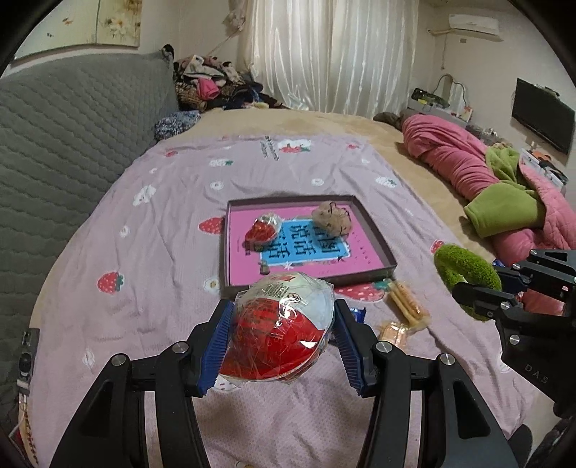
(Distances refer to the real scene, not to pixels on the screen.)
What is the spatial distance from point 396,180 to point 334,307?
2.305 feet

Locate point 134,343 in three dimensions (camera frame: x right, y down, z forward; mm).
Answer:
(-228, 147, 259)

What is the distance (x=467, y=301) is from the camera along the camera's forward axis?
0.12 m

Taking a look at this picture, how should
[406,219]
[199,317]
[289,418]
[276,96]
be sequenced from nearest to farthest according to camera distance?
1. [289,418]
2. [199,317]
3. [406,219]
4. [276,96]

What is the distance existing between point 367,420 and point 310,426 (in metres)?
0.07

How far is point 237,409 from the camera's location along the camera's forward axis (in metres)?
0.22

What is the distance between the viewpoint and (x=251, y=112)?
4.243ft

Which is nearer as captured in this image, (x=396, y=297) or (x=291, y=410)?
(x=291, y=410)

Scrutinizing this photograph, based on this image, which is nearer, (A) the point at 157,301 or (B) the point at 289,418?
(B) the point at 289,418

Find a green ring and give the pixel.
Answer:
(466, 273)

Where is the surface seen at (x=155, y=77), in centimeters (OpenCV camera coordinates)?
(-79.5, -104.3, 89.2)

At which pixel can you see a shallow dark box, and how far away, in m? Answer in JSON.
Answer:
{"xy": [378, 237], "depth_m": 0.437}

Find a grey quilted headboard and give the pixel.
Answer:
(72, 126)

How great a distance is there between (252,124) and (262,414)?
1.22 metres

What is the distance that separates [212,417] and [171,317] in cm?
16.5

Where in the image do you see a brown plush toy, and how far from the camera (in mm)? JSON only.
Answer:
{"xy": [333, 217], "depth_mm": 420}

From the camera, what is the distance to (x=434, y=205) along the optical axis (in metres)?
0.59

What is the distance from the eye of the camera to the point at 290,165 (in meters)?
0.67

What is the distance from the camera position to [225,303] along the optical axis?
0.11 metres

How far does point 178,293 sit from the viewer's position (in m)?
0.34

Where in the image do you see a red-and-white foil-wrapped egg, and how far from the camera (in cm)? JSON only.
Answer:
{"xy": [280, 324], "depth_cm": 9.3}

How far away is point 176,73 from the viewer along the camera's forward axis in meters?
1.23
